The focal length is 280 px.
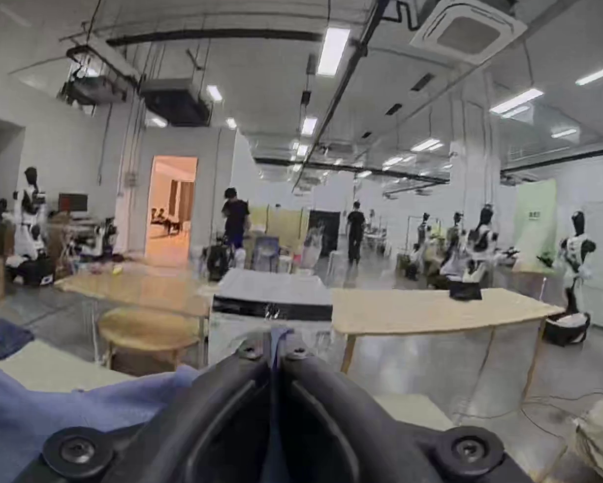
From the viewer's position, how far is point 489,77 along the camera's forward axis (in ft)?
17.16

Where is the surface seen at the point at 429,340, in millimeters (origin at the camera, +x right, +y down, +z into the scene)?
(1480, 1152, 2921)

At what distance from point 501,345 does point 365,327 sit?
2.49 m

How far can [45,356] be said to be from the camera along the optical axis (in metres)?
0.76

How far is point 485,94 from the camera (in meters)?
5.26

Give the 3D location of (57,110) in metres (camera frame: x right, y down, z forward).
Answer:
(-4.551, -2.383, 3.462)

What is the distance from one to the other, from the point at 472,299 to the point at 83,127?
6.87 meters

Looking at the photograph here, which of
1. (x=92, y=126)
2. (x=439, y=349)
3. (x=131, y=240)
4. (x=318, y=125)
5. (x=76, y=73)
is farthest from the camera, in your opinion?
(x=318, y=125)

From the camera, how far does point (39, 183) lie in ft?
11.00

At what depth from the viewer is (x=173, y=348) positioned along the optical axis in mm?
1418

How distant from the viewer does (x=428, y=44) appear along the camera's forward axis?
2.43 meters

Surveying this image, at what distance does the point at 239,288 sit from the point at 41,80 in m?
5.77

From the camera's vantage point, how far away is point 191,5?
3109 millimetres

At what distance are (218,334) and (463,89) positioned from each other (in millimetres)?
7140

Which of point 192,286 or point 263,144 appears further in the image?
point 263,144

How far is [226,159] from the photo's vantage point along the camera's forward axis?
19.408 ft

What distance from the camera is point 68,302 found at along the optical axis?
241.5cm

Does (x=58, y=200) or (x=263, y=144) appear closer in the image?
(x=58, y=200)

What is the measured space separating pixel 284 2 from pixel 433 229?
18.133ft

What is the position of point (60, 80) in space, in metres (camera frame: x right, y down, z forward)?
(-4.854, -3.194, 3.564)

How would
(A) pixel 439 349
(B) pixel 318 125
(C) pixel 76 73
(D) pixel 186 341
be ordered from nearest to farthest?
1. (D) pixel 186 341
2. (A) pixel 439 349
3. (C) pixel 76 73
4. (B) pixel 318 125

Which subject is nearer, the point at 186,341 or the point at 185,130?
the point at 186,341

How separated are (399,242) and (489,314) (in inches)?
235.78
